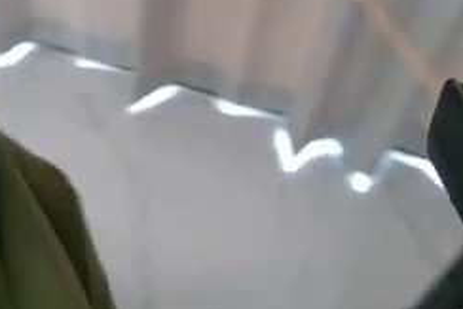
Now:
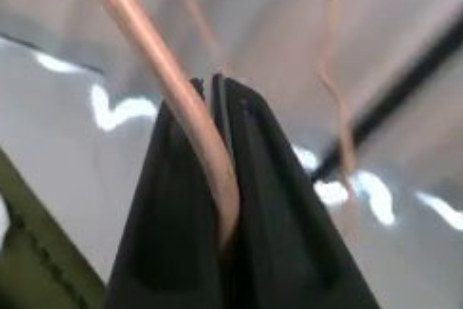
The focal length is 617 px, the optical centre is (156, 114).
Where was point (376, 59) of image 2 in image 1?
out of view
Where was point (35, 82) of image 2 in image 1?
[213, 129]
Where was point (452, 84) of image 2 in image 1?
out of view
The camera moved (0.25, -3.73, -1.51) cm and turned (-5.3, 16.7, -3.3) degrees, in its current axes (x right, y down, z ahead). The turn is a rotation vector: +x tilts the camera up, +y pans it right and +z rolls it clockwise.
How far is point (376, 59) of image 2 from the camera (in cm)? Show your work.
Same point in image 1: out of view, so can't triangulate
Estimated depth ≈ 130.5 cm
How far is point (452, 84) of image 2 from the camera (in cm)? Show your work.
Same point in image 1: out of view, so can't triangulate
Estimated depth ≈ 128.4 cm
